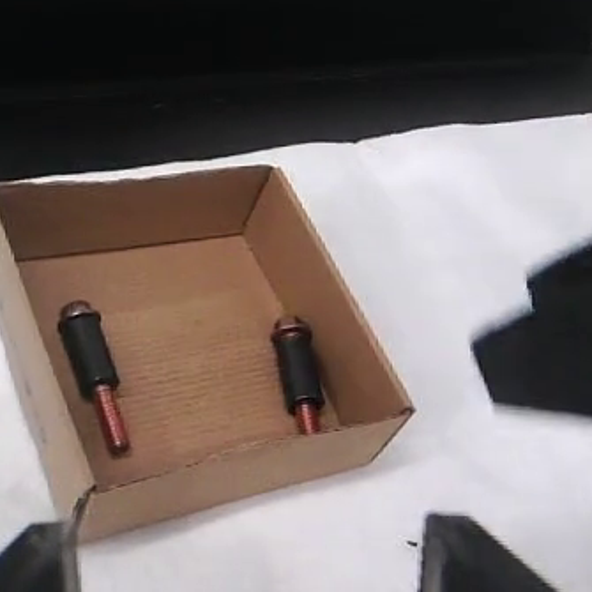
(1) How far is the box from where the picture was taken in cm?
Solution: 36.4 cm
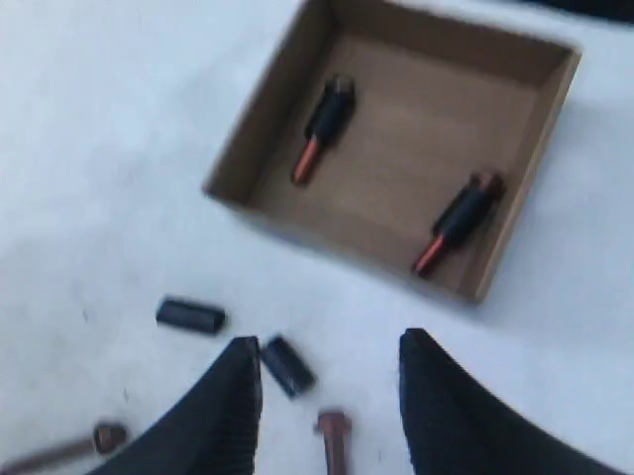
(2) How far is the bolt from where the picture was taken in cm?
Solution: 23.6 cm
